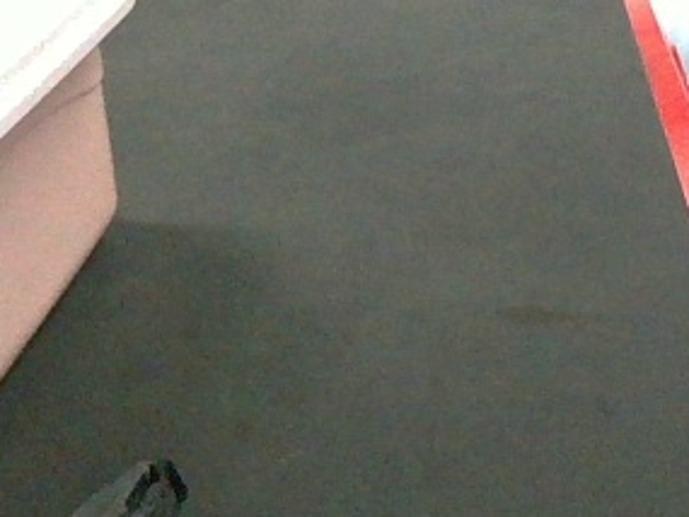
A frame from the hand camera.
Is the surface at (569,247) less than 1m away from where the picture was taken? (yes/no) Yes
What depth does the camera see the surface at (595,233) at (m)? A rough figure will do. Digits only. 0.58
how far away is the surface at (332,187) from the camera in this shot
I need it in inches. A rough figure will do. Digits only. 26
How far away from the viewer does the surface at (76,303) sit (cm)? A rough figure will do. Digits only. 55
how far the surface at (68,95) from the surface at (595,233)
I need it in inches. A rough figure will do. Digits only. 12
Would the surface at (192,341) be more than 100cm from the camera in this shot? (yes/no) No
